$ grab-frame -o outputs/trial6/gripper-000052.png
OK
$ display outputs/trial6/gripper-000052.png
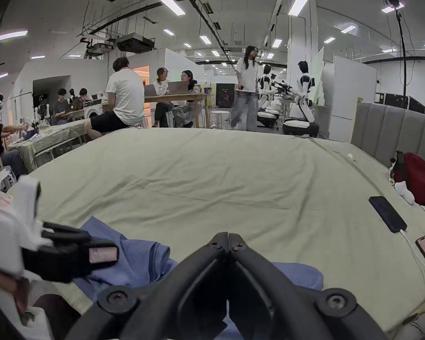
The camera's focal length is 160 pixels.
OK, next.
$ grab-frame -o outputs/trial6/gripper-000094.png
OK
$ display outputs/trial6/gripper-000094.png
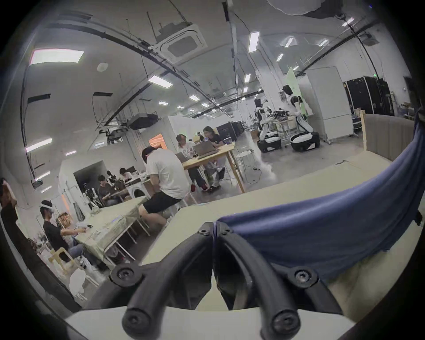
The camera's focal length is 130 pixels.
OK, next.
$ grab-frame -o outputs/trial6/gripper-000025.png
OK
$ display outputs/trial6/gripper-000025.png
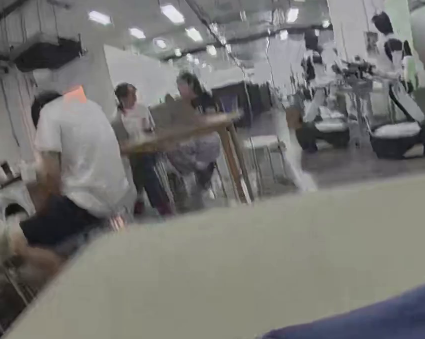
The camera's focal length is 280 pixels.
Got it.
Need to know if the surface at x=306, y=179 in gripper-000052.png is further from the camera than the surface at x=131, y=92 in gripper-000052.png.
No.
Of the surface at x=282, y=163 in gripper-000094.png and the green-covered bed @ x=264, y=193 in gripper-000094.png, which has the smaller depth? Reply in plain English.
Comparing how far the surface at x=282, y=163 in gripper-000094.png and the green-covered bed @ x=264, y=193 in gripper-000094.png are from the camera, the nearer is the green-covered bed @ x=264, y=193 in gripper-000094.png.
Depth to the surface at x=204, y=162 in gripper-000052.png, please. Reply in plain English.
The surface at x=204, y=162 in gripper-000052.png is at a depth of 0.60 m.
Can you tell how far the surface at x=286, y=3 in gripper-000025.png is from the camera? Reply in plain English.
Along the camera's viewing axis, the surface at x=286, y=3 in gripper-000025.png is 6.78 m out.
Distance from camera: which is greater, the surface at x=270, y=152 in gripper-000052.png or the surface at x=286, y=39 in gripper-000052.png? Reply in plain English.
Seen from the camera, of the surface at x=270, y=152 in gripper-000052.png and the surface at x=286, y=39 in gripper-000052.png the further one is the surface at x=286, y=39 in gripper-000052.png.
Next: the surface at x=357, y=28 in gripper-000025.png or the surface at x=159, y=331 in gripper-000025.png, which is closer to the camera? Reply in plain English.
Of the surface at x=357, y=28 in gripper-000025.png and the surface at x=159, y=331 in gripper-000025.png, nearest the camera position is the surface at x=159, y=331 in gripper-000025.png.
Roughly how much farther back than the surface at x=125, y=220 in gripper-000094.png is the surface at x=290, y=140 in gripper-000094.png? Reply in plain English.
Measured from the camera, the surface at x=290, y=140 in gripper-000094.png sits behind the surface at x=125, y=220 in gripper-000094.png by 1.37 m.
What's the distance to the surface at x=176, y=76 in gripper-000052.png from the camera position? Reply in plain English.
The surface at x=176, y=76 in gripper-000052.png appears at a camera distance of 6.74 m.
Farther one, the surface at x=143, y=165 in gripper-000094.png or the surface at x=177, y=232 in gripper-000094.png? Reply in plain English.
Looking at the surface at x=143, y=165 in gripper-000094.png and the surface at x=177, y=232 in gripper-000094.png, the one further back is the surface at x=143, y=165 in gripper-000094.png.
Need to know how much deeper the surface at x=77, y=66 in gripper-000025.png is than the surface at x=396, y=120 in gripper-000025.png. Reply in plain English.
How much farther the surface at x=77, y=66 in gripper-000025.png is than the surface at x=396, y=120 in gripper-000025.png from the camera: 3.89 m.
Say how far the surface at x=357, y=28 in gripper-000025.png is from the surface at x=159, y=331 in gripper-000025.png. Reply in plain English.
The actual distance between the surface at x=357, y=28 in gripper-000025.png and the surface at x=159, y=331 in gripper-000025.png is close to 6.13 m.
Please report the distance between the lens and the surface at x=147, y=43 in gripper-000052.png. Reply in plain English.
From where the picture was taken, the surface at x=147, y=43 in gripper-000052.png is about 5.11 m away.
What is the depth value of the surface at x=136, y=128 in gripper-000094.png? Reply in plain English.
The depth of the surface at x=136, y=128 in gripper-000094.png is 5.83 m.
